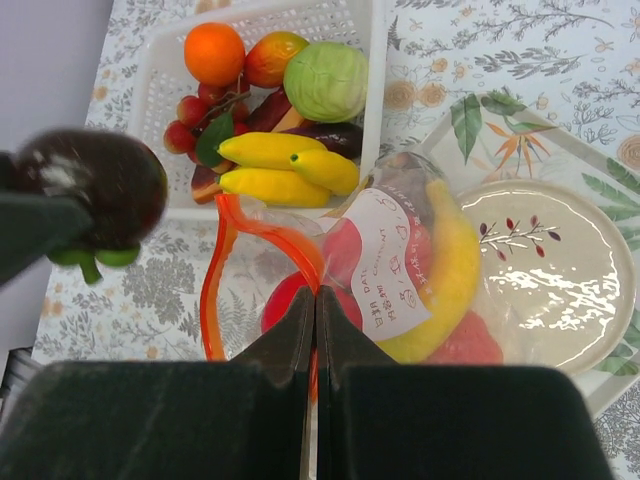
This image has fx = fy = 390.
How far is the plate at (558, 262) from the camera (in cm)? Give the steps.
Physical span ≈ 19.3 cm
Edges: (530, 180), (588, 369)
Span in pixels = √((588 − 530)² + (369 − 180)²) = 198 px
Distance = focal length × physical span / span in pixels = 390 × 19.3 / 198 = 38.0 cm
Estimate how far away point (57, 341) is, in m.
0.702
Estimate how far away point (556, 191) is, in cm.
39.6
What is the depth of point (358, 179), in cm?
41.0
